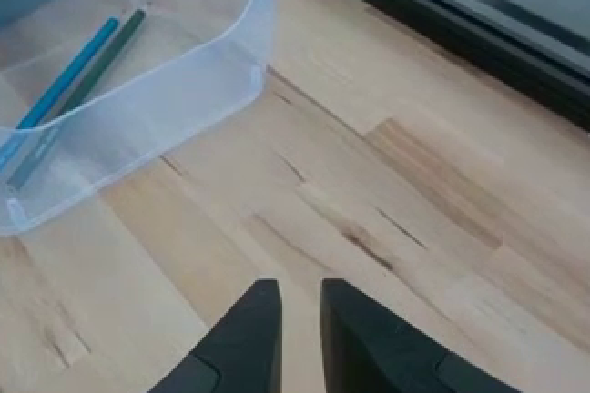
From the camera's view, is it false that the green pencil seen at (35, 157) is to the right of the gripper?
yes

Which side, left or right, should the arm veer to avoid clipping the blue pencil seen at (51, 95)?
right

Which border of the frame, left or right, lies furthest from the green pencil seen at (35, 157)?
right

If the camera pans right, will the blue pencil seen at (51, 95) drift toward the middle of the frame?
no

If each object's y is its pixel distance from the top edge of the image, which is farther from zero, the green pencil seen at (35, 157) or the blue pencil seen at (51, 95)?
the green pencil

